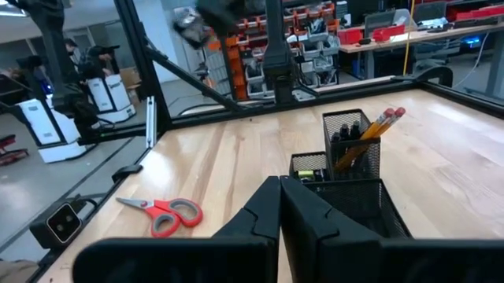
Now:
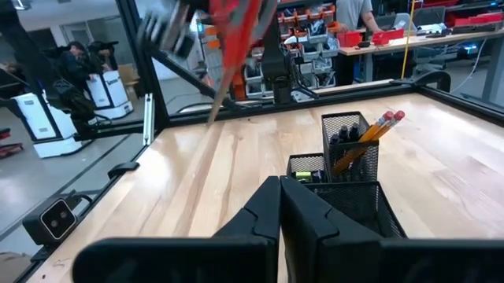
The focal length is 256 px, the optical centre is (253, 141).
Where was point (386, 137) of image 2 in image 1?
[387, 133]
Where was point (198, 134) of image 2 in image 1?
[200, 136]
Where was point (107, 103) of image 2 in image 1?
[110, 107]
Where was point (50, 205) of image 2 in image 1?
[55, 209]
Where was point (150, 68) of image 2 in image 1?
[151, 71]
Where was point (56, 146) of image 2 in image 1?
[60, 151]
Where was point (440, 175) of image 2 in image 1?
[444, 171]
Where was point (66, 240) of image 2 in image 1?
[72, 243]
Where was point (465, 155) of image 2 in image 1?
[469, 150]
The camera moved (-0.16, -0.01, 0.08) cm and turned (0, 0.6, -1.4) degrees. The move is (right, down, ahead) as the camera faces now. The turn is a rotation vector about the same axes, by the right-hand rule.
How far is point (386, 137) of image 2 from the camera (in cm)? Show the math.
In image 1: (387, 133)
Lens distortion: small
With the camera's turn undone = (387, 133) rotated by (0, -0.6, 1.4) degrees = (384, 136)
Disparity in x = 384 - 386 = -2 px, too small to triangulate
Depth by eye ≈ 48.0 cm
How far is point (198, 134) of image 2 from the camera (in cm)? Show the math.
In image 1: (200, 136)
Lens distortion: small
With the camera's turn undone = (200, 136) rotated by (0, -0.6, 1.4) degrees = (197, 135)
Disparity in x = 197 - 198 = -1 px, too small to triangulate
Depth by eye ≈ 64.7 cm
